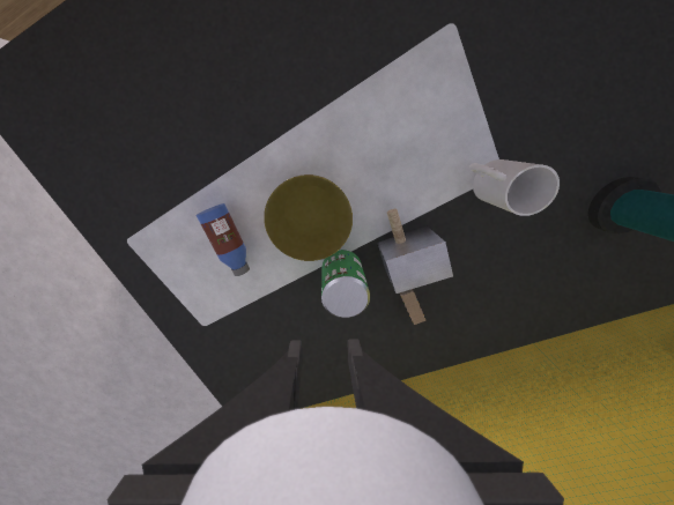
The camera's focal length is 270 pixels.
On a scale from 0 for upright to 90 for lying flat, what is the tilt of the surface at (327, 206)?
approximately 89°
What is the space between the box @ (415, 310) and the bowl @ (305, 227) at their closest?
approximately 6.5 inches
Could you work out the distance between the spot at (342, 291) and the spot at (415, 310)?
approximately 7.6 inches
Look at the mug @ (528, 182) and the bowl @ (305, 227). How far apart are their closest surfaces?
approximately 7.1 inches
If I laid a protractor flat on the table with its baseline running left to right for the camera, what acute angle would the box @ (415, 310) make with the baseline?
approximately 65°
